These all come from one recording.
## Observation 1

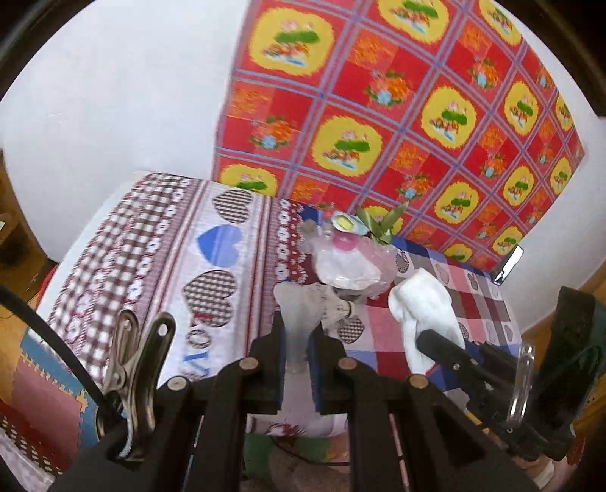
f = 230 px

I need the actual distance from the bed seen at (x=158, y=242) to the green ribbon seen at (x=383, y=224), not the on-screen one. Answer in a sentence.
It's about 0.435 meters.

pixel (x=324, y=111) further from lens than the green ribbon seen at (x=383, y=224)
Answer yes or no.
No

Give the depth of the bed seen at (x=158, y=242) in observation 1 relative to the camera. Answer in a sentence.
It's roughly 0.312 meters from the lens.

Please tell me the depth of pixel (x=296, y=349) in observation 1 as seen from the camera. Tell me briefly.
About 0.109 meters from the camera.

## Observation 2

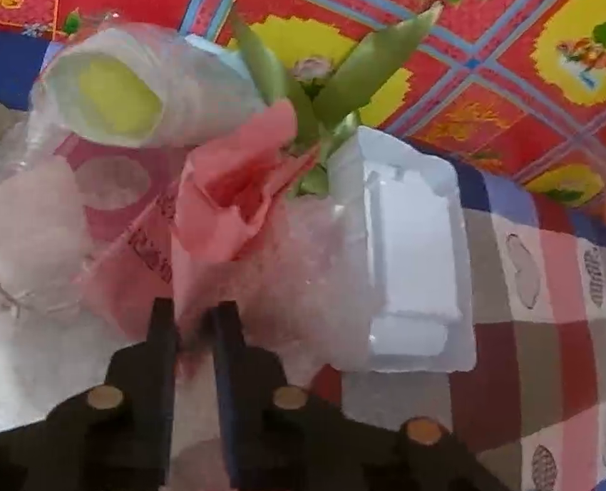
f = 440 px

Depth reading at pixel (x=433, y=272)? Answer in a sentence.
That's 0.208 meters.

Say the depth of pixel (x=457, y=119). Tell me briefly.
Around 0.277 meters.

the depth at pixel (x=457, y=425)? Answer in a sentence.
It's about 0.225 meters away.

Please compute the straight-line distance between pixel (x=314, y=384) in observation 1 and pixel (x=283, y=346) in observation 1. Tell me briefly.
roughly 0.023 meters

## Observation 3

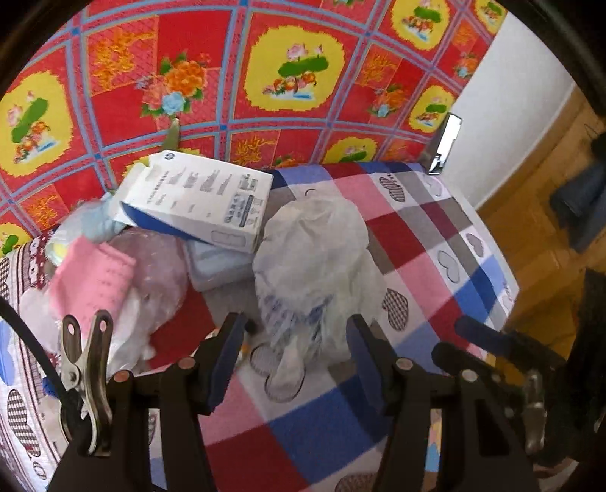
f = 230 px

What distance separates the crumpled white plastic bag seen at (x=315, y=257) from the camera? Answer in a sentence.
I'd say 0.174 meters.

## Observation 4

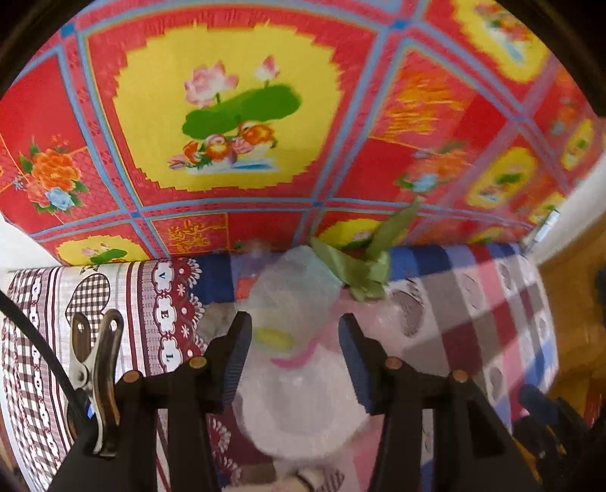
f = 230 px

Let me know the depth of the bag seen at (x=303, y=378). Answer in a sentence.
I'd estimate 0.175 meters.

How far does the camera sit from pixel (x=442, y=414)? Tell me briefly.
Maybe 0.052 meters.

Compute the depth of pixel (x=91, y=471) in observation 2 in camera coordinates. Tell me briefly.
Looks like 0.061 meters.

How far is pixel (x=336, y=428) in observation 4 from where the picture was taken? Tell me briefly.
0.148 meters, roughly.

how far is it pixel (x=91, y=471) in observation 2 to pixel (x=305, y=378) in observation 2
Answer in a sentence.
It's about 0.122 meters.

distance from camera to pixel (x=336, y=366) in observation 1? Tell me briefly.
Somewhere near 0.080 meters.

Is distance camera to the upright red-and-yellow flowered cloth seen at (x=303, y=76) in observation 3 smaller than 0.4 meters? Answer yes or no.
Yes

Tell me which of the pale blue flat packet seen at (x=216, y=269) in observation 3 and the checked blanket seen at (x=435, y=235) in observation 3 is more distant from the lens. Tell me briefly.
the checked blanket

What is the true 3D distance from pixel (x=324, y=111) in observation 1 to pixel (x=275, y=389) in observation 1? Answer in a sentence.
It comes to 0.375 meters.

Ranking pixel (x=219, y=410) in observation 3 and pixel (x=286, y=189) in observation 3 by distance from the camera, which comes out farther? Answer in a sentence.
My answer is pixel (x=286, y=189) in observation 3.

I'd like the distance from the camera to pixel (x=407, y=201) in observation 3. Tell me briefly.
Roughly 0.342 meters.

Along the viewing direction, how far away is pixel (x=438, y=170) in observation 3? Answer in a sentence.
It's 0.443 meters away.

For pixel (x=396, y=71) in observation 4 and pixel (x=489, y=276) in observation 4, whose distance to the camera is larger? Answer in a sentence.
Pixel (x=489, y=276) in observation 4 is further away.

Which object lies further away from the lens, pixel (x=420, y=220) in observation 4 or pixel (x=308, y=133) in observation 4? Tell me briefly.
Looks like pixel (x=420, y=220) in observation 4.

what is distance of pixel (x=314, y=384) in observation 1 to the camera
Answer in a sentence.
That's 0.078 meters.

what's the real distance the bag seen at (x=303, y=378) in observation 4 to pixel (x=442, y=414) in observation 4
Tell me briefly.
Approximately 0.139 meters.

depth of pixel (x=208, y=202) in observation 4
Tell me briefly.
Somewhere near 0.160 meters.

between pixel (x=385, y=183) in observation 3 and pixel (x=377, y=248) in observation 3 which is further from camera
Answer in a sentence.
I think pixel (x=385, y=183) in observation 3.

